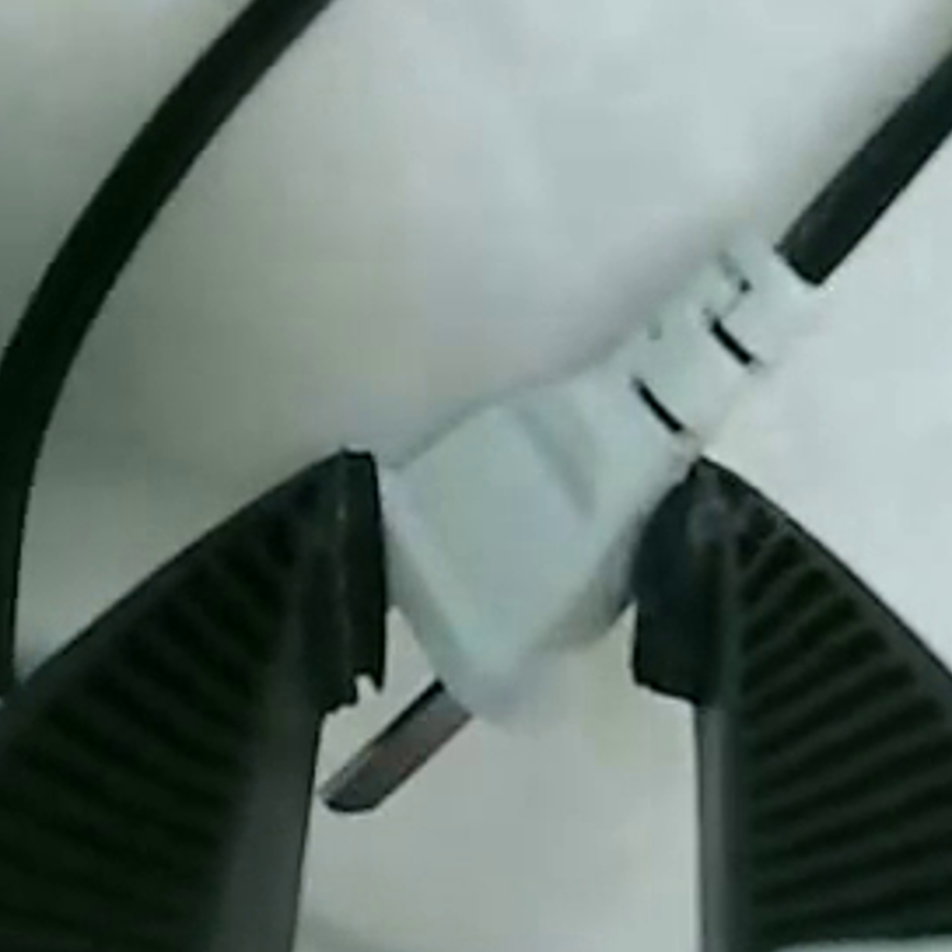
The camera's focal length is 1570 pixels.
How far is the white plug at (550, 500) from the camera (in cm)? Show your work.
Actual size ≈ 4.2 cm
Opposite edges: (409, 624), (799, 283)
Apparent size = √((799 - 409)² + (624 - 283)²) = 518 px
Depth = focal length · actual size / apparent size = 1570 · 4.2 / 518 = 12.7 cm
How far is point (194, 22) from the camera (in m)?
0.110
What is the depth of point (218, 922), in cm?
8.7
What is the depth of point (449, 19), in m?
0.110
